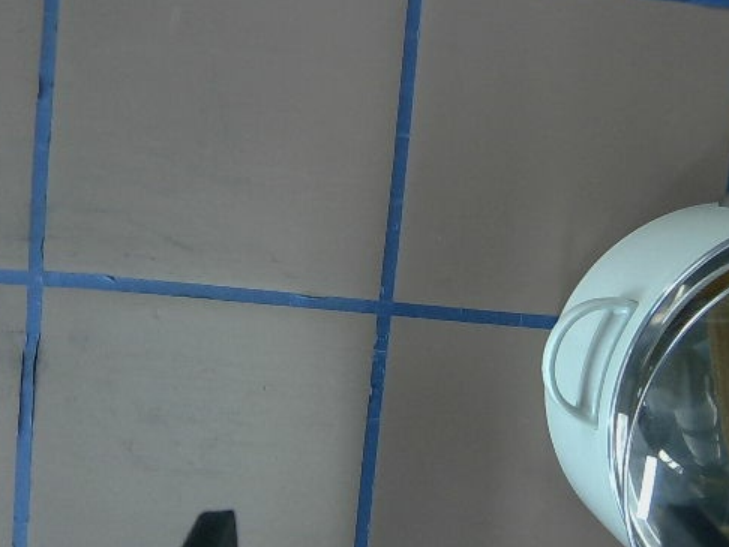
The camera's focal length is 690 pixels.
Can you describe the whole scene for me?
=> A grey-brown surface is marked into large sections by strips of blue tape. At the right edge, partly out of frame, sits a pale pot with a loop handle and a clear, shiny-rimmed lid. A small dark shape pokes in at the bottom edge.
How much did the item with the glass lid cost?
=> I can't tell its price from the photo.
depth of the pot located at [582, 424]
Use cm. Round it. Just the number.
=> 39
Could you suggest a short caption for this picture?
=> White pot on a taped grid
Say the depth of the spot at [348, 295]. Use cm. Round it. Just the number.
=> 49
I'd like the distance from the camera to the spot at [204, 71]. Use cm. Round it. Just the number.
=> 47
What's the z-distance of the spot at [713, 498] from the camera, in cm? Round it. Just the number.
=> 45
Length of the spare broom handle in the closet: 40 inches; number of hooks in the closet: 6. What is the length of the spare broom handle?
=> The spare broom handle is 40 inches long.
